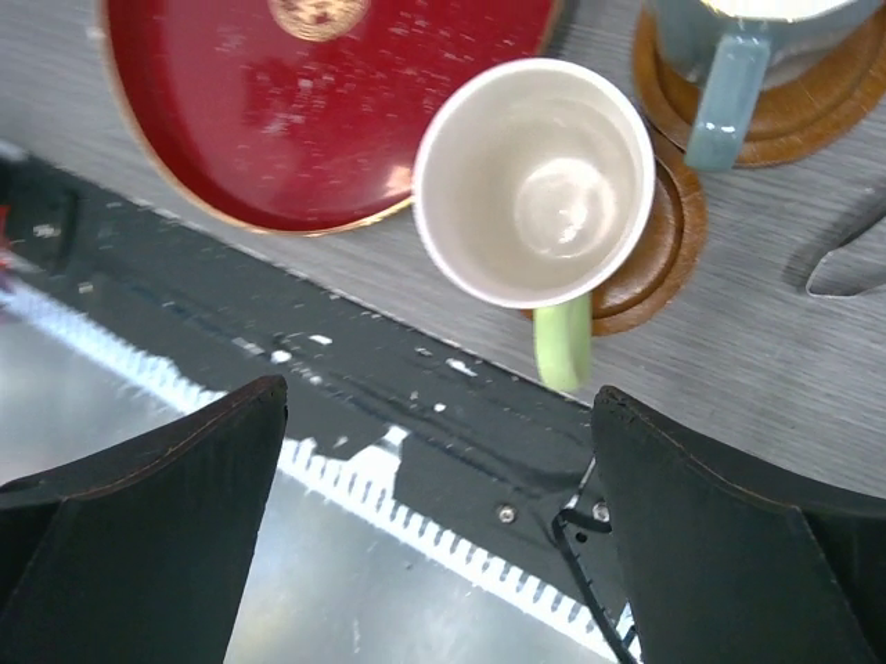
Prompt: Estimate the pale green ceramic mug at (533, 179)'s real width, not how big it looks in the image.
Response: About 7.9 centimetres

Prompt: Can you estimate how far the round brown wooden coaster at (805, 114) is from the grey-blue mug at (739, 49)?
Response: About 10.6 centimetres

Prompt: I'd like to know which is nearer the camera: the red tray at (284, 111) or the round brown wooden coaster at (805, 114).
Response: The round brown wooden coaster

